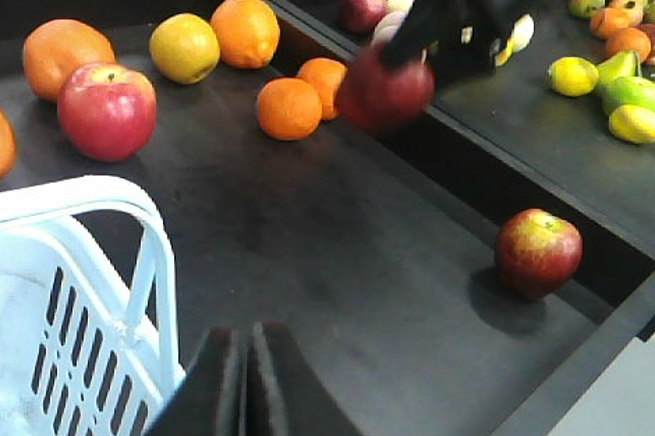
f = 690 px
Toward the red apple: must the smaller orange at (287, 103) shift left or right in the frame?
A: left B: right
Answer: A
Is the red apple skinnier than 2.6 inches?
A: No B: Yes
Answer: A
Quick one: the smaller orange at (287, 103) wider than 2 inches?
A: Yes B: No
Answer: A
